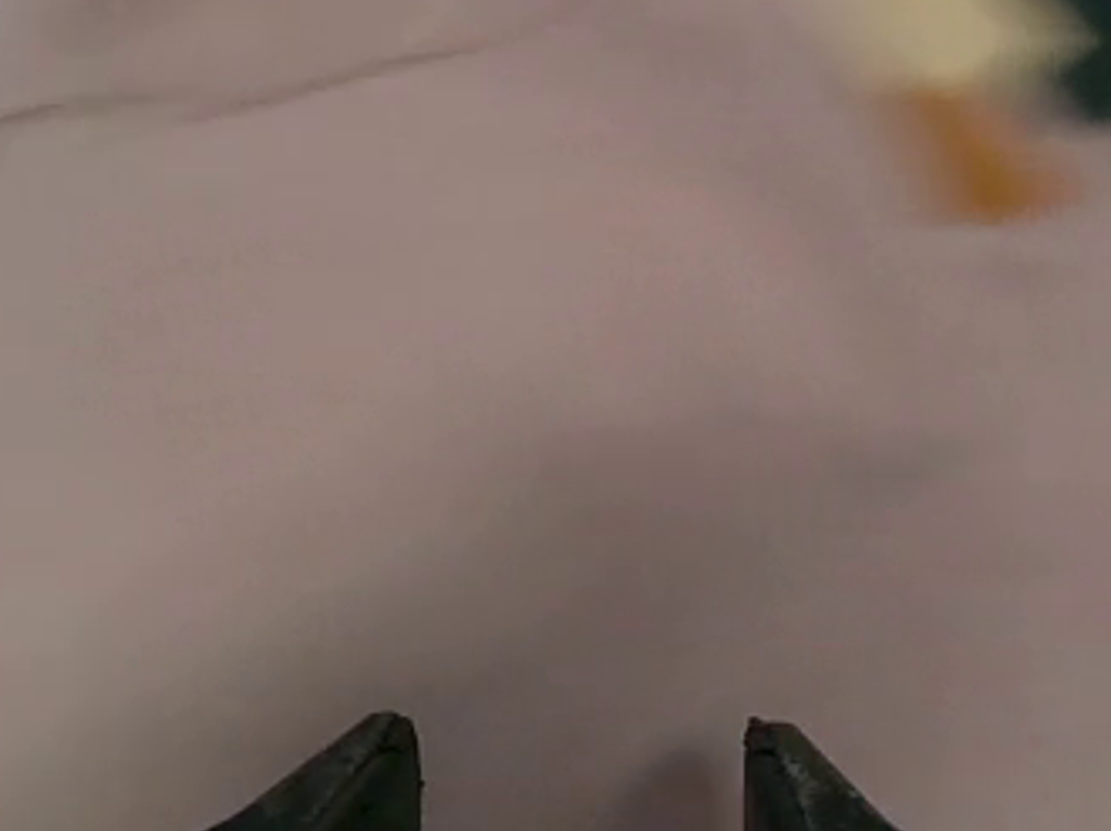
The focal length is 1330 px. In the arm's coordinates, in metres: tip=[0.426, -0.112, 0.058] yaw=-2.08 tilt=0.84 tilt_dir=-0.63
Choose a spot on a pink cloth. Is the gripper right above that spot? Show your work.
Pink cloth: pixel (227, 267)
Going straight down, the gripper lands at: (557, 711)
Error right in the picture: about -0.043 m
Error up in the picture: about 0.058 m
Picture right, in the arm's axes = (cos(yaw), sin(yaw)) = (cos(-2.08), sin(-2.08)) = (-0.487, -0.873)
Picture up, in the arm's axes = (-sin(yaw), cos(yaw)) = (0.873, -0.487)
Move = error right * picture right + error up * picture up = -0.043 * (-0.487, -0.873) + 0.058 * (0.873, -0.487) = (0.072, 0.009) m
Goal = tip + move = (0.426, -0.112) + (0.072, 0.009) = (0.498, -0.103) m
Length of the move = sqrt(0.072^2 + 0.009^2) = 0.073 m
Lined up (within 0.02 m)? 0.073 >= 0.02, so no
